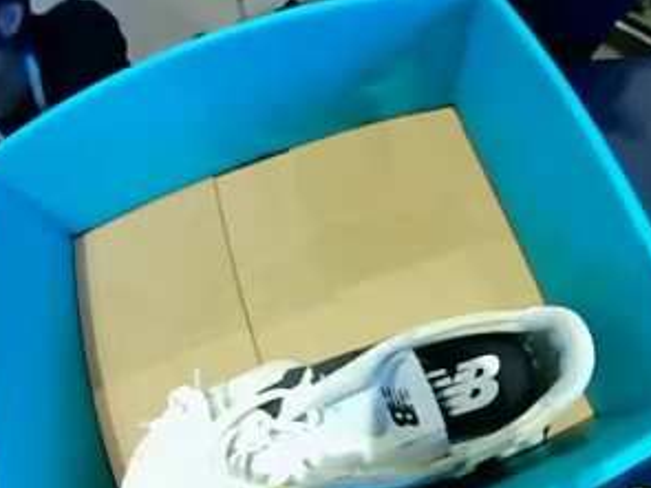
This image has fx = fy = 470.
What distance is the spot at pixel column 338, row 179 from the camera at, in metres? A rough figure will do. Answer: 0.37
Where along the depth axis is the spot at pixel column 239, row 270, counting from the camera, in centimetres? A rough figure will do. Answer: 35
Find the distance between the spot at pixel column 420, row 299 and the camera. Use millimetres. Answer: 324
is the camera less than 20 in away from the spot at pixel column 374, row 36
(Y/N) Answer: Y.
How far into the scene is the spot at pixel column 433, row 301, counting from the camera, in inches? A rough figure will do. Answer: 13
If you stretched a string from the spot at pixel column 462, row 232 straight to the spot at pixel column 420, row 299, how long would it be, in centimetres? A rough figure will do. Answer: 6
